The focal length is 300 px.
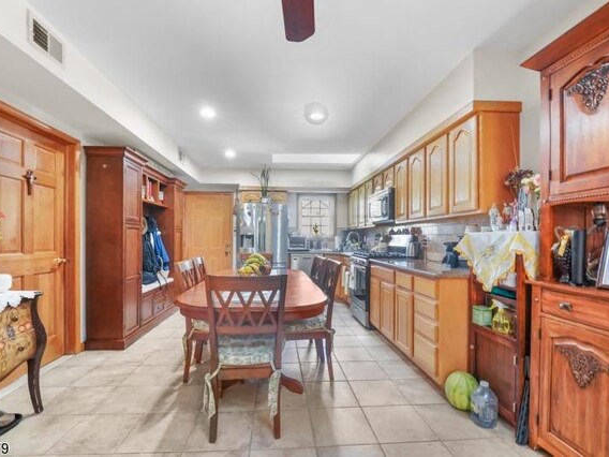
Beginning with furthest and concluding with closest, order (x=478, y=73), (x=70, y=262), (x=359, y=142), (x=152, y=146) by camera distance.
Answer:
(x=359, y=142)
(x=152, y=146)
(x=70, y=262)
(x=478, y=73)

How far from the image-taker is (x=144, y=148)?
11.5ft

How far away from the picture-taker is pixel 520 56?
231 centimetres

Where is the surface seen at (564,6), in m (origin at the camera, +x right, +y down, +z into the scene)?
(1.52, -1.30, 1.84)

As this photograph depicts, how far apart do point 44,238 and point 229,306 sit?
6.90 ft

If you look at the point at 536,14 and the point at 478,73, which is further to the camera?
the point at 478,73

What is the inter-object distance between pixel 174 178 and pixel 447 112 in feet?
12.2

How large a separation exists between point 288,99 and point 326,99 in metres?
0.37

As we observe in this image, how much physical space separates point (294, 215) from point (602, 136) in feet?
16.8

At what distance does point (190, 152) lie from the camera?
4.80 meters

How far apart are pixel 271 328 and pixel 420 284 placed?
1.36 m

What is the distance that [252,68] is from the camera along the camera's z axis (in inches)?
95.3

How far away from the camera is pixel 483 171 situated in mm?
2312

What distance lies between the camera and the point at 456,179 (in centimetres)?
261

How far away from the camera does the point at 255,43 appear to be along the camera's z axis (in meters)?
2.11

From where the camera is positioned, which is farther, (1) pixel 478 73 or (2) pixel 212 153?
(2) pixel 212 153

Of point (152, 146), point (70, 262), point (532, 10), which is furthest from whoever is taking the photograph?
point (152, 146)

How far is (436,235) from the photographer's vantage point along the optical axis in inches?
135

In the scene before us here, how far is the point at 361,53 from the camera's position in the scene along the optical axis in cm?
226

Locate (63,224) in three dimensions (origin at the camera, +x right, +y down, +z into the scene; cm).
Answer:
(-230, -4, 283)

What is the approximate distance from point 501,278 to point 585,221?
0.50 meters

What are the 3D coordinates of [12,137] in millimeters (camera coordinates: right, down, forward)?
(-2273, -705, 2286)
